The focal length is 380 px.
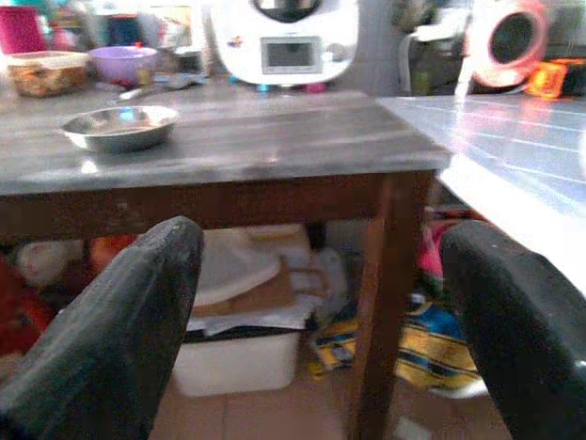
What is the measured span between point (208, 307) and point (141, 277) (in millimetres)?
803

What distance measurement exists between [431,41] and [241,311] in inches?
27.54

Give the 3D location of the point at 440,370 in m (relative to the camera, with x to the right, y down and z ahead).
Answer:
(0.297, 0.304, 0.771)

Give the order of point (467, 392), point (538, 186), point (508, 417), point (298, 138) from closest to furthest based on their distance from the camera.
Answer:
point (508, 417) → point (538, 186) → point (298, 138) → point (467, 392)

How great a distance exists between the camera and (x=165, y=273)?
75mm

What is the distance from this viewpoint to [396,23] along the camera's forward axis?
0.89 m

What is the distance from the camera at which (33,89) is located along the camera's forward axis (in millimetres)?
688

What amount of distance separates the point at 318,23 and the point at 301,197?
47.1cm

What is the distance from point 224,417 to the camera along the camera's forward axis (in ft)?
2.90

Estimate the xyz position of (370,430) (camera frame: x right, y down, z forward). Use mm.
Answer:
(149, 407, 743)

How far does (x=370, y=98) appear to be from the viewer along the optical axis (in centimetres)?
68.2

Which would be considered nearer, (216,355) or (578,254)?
(578,254)

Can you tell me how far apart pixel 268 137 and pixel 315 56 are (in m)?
0.33

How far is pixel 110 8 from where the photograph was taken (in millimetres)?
855

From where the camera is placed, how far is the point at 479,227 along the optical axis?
0.09 m

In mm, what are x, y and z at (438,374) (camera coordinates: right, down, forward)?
(295, 313, 775)

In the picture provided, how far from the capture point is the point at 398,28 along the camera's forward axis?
892mm

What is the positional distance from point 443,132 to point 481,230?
1.520ft

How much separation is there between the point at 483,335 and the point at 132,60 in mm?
845

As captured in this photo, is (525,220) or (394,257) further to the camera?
(394,257)

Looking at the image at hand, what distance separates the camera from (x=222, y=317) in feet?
2.68

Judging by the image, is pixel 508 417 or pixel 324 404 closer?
pixel 508 417

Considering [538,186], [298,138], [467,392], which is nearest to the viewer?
[538,186]
